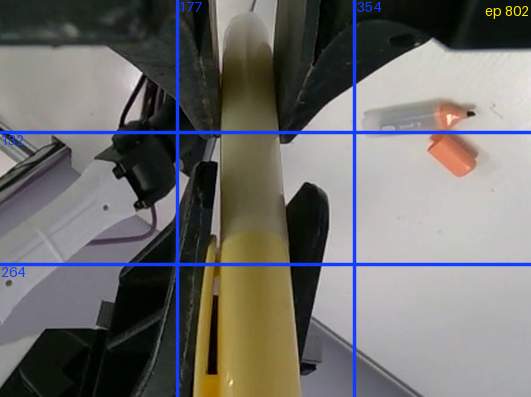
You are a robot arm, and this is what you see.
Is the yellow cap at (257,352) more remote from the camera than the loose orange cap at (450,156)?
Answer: Nope.
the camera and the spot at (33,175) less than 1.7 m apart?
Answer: Yep.
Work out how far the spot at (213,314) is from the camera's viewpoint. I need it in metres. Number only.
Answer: 0.104
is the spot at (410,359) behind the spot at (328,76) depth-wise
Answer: Yep.
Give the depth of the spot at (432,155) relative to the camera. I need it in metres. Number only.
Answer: 0.481
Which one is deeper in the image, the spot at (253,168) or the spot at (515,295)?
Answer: spot at (515,295)
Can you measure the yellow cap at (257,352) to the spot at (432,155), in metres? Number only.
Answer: 0.429
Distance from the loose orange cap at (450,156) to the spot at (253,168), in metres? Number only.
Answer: 0.381
